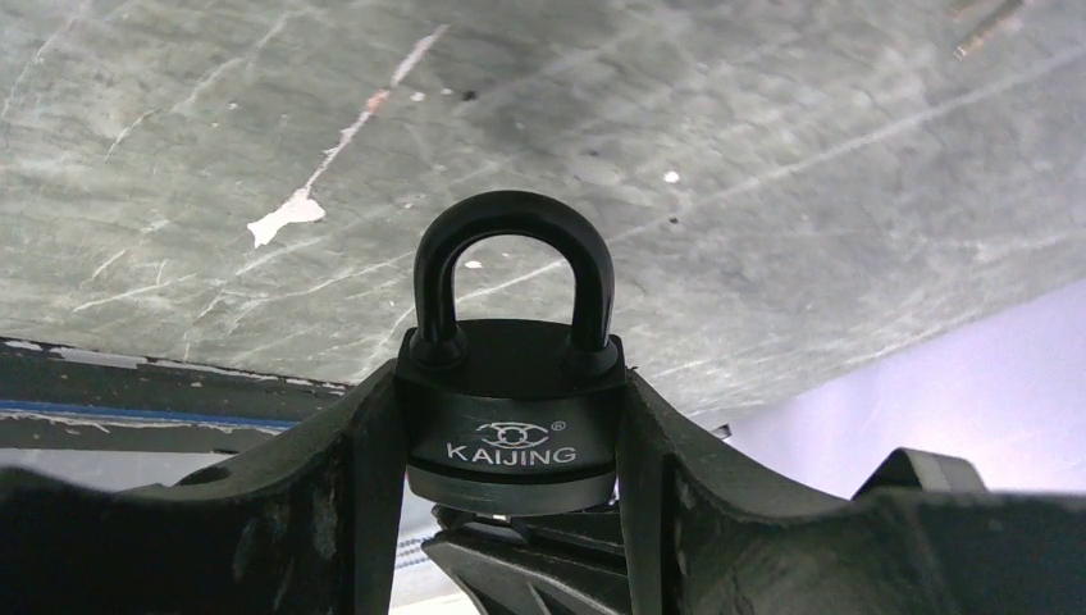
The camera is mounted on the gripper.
| the black lock @ (510, 385) span across | 52 millimeters. |
| distance from the shackle @ (503, 212) to the black lock @ (510, 385) | 40 millimeters. |
